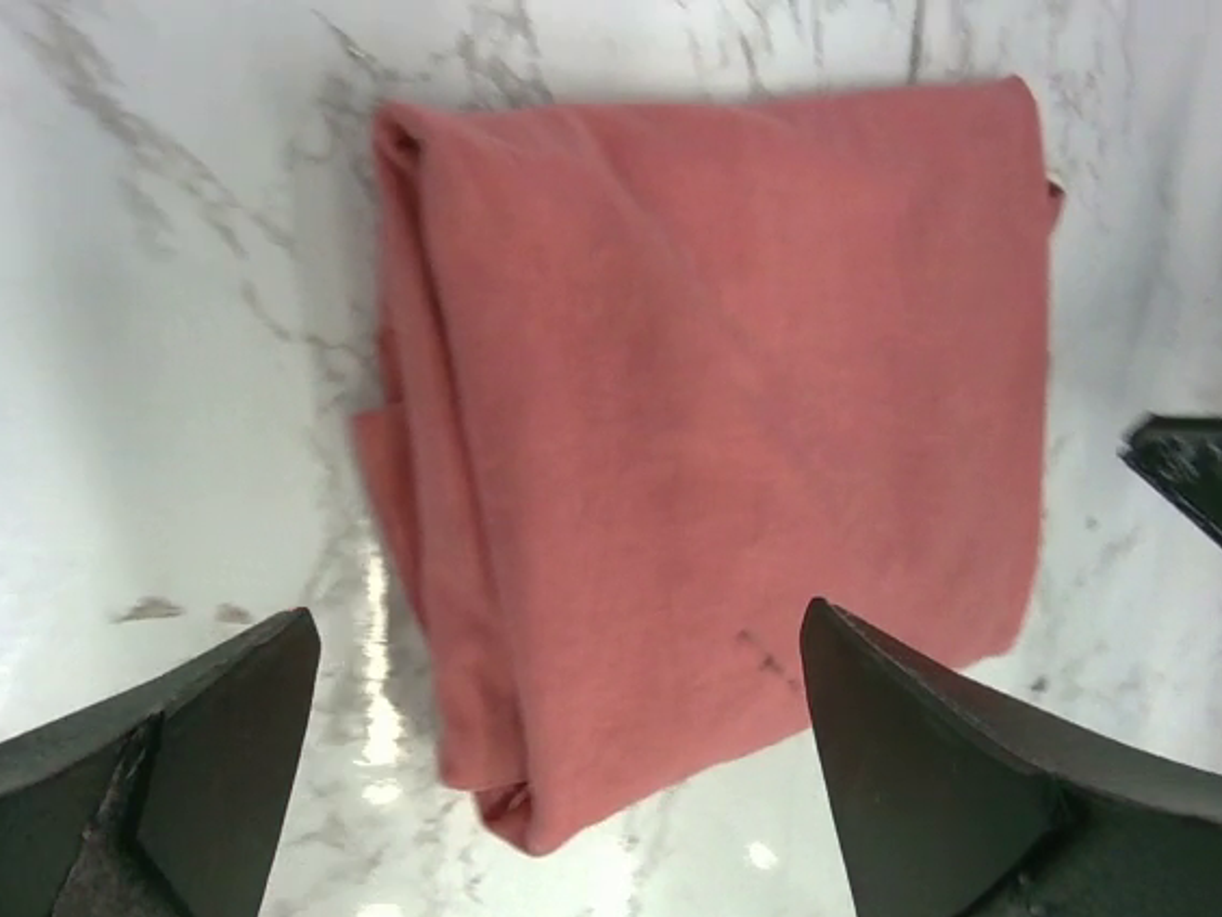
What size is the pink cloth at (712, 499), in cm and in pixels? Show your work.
Real size ≈ 18.8 cm
Edges: (697, 106), (723, 760)
Apparent size = √((723 − 697)² + (760 − 106)²) = 655 px
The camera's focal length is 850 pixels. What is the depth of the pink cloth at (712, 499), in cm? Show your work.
Distance from the camera = focal length × real size ÷ apparent size = 850 × 18.8 ÷ 655 = 24.4 cm
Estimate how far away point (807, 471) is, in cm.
25.5
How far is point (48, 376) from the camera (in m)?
0.194
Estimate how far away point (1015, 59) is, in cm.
30.9
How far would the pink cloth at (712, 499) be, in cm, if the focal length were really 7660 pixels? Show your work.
Distance from the camera = focal length × real size ÷ apparent size = 7660 × 18.8 ÷ 655 = 219.9 cm
